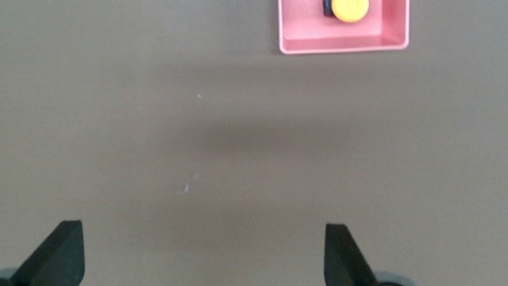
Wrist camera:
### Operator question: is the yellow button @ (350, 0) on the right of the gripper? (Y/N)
Y

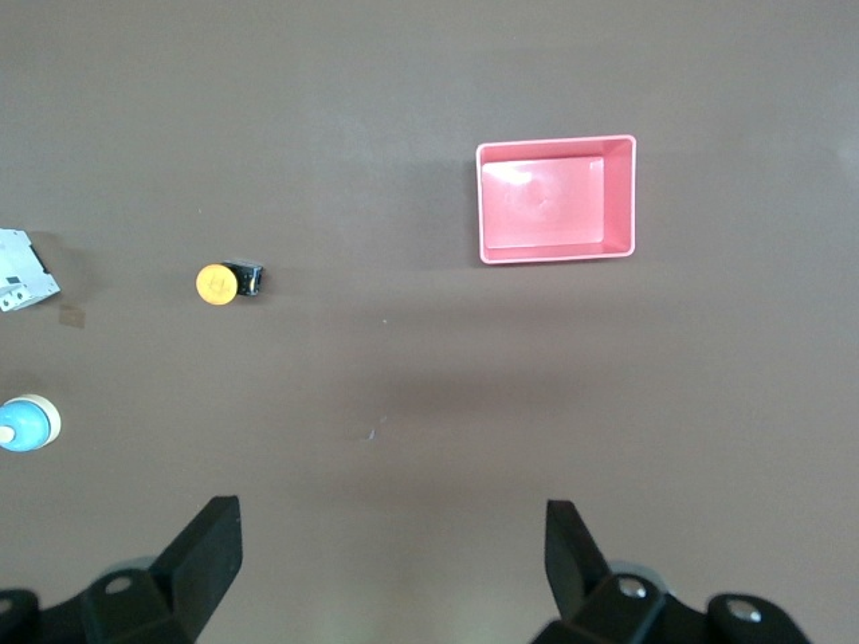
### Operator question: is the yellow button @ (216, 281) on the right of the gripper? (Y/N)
N

